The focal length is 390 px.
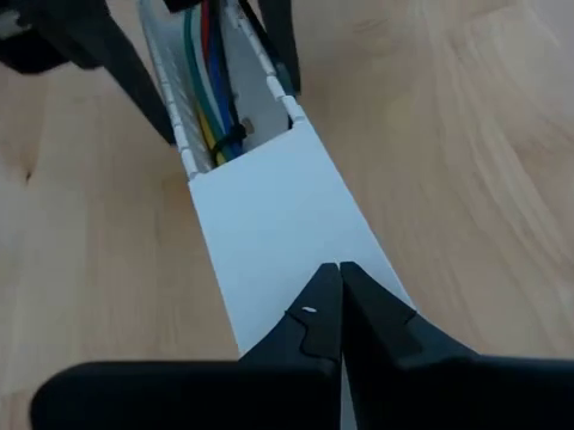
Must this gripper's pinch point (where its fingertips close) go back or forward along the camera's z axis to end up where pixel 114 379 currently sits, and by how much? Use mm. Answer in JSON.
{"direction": "back", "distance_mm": 72}

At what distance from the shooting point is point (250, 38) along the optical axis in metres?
0.162

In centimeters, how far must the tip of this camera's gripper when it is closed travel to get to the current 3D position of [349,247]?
1.1

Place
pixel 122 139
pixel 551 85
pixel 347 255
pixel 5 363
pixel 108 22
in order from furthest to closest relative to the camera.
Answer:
pixel 122 139, pixel 5 363, pixel 551 85, pixel 108 22, pixel 347 255

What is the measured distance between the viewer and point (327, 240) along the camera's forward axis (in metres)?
0.115

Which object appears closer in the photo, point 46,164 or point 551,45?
point 551,45

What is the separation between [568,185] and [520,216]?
2.6 cm

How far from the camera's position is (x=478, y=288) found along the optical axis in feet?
0.545

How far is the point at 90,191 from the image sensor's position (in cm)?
24.5

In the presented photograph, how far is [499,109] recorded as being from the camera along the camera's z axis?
0.192 m

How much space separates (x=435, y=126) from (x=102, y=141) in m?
0.206

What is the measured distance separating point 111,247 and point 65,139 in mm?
94

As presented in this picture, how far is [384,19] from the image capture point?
0.230 meters

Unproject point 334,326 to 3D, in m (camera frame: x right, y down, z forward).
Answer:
(0.009, 0.020, 0.070)

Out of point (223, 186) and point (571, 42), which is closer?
point (223, 186)

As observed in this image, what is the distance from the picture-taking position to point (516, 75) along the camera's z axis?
0.196 m

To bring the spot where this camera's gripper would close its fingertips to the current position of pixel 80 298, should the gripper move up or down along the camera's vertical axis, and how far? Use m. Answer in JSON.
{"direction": "down", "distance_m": 0.027}

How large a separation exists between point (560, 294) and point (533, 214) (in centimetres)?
3.6

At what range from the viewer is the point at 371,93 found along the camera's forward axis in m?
0.215

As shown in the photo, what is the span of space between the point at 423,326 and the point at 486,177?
138 mm

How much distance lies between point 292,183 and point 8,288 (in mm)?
205

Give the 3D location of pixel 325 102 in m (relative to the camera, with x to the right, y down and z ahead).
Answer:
(0.022, -0.064, 0.221)

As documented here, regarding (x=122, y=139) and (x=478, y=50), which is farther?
(x=122, y=139)

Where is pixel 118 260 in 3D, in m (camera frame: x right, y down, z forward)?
(-0.095, 0.026, 0.222)

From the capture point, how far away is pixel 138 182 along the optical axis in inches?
9.37

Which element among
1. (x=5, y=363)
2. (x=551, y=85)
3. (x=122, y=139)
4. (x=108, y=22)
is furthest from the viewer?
(x=122, y=139)

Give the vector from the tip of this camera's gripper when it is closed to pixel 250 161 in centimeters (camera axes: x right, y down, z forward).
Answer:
(-2.6, -3.7, 2.3)
